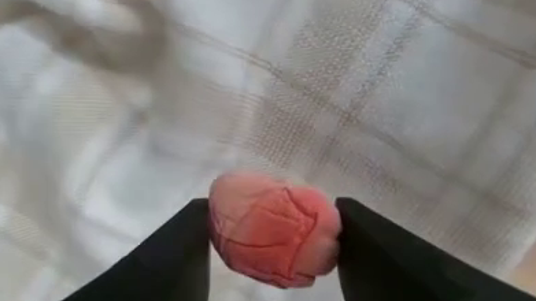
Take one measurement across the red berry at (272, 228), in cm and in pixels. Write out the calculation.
Real size ≈ 2.3 cm
Edges: (259, 281), (284, 182)
Size in pixels = √((284 - 259)² + (281 - 182)²) = 102 px
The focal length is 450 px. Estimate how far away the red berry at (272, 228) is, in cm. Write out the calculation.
Distance = focal length · real size / size in pixels = 450 · 2.3 / 102 = 10.1 cm
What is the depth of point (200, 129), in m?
0.15
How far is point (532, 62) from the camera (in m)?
0.11
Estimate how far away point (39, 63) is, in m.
0.14
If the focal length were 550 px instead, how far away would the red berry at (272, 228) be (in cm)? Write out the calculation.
Distance = focal length · real size / size in pixels = 550 · 2.3 / 102 = 12.4 cm
